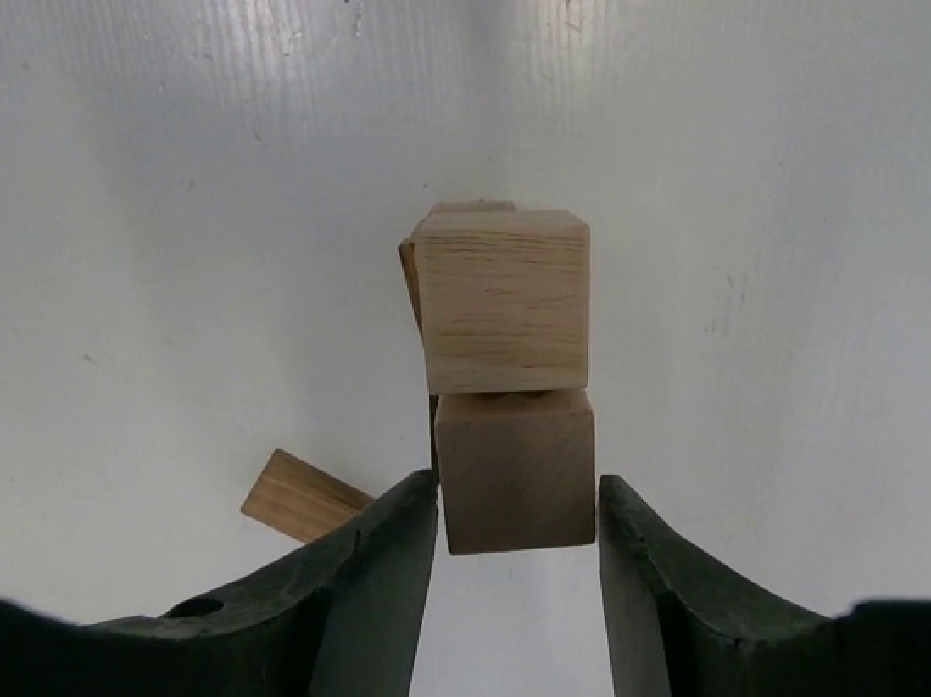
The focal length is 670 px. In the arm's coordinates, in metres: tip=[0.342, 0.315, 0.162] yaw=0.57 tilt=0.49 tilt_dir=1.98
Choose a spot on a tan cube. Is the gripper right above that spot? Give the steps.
Tan cube: at (516, 453)
Spot straight below the gripper: (515, 486)
Gap right in the image ~ -0.001 m
Gap up in the image ~ 0.016 m
Image right, in the arm's axes = (cos(yaw), sin(yaw)) = (cos(0.57), sin(0.57)) = (0.842, 0.540)
Image up, in the arm's axes = (-sin(yaw), cos(yaw)) = (-0.540, 0.842)
Move = gap right * image right + gap up * image up = -0.001 * (0.842, 0.540) + 0.016 * (-0.540, 0.842) = (-0.009, 0.013) m
Goal = tip + move = (0.342, 0.315) + (-0.009, 0.013) = (0.333, 0.328) m
Length of the move = sqrt((-0.009)**2 + 0.013**2) = 0.016 m
Lined up (within 0.02 m)? 0.016 < 0.02, so yes
